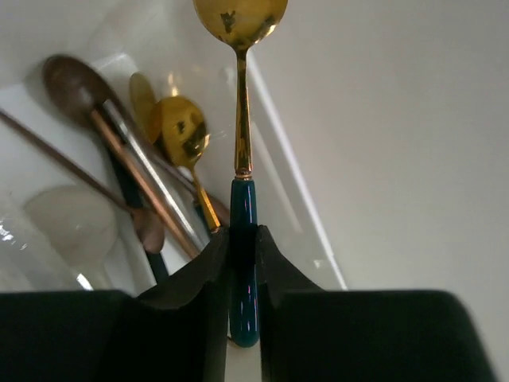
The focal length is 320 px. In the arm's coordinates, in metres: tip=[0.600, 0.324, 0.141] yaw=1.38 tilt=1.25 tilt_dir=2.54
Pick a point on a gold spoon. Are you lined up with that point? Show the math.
Gold spoon: at (179, 117)
Going straight down, the gripper lands at: (150, 239)
Gap right in the image ≈ 0.007 m
Gap up in the image ≈ 0.081 m
Image right, in the arm's axes = (cos(yaw), sin(yaw)) = (cos(1.38), sin(1.38)) = (0.190, 0.982)
Image up, in the arm's axes = (-sin(yaw), cos(yaw)) = (-0.982, 0.190)
Move = gap right * image right + gap up * image up = 0.007 * (0.190, 0.982) + 0.081 * (-0.982, 0.190) = (-0.078, 0.022) m
Target = tip + move = (0.600, 0.324) + (-0.078, 0.022) = (0.522, 0.346) m
Length of the move = sqrt((-0.078)^2 + 0.022^2) = 0.081 m
Lined up (within 0.02 m)? 0.081 >= 0.02, so no
